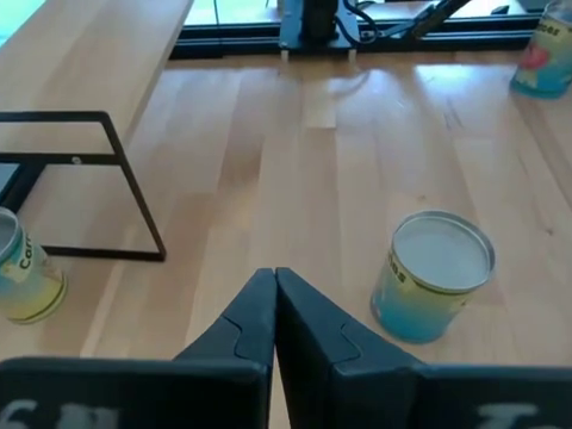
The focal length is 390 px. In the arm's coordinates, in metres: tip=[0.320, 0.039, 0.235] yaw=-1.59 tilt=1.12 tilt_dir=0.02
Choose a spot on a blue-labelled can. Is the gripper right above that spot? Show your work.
Blue-labelled can: at (440, 261)
Spot straight below the gripper: below the picture
Error right in the picture ≈ 0.124 m
Error up in the picture ≈ 0.104 m
Picture right, in the arm's axes = (cos(yaw), sin(yaw)) = (cos(-1.59), sin(-1.59)) = (-0.019, -1.000)
Picture up, in the arm's axes = (-sin(yaw), cos(yaw)) = (1.000, -0.019)
Move = error right × picture right + error up × picture up = 0.124 × (-0.019, -1.000) + 0.104 × (1.000, -0.019) = (0.102, -0.126) m
Goal = tip + move = (0.320, 0.039) + (0.102, -0.126) = (0.422, -0.087) m
Length of the move = √(0.102² + (-0.126)²) = 0.162 m
Lined up (within 0.02 m)? 0.162 ≥ 0.02, so no
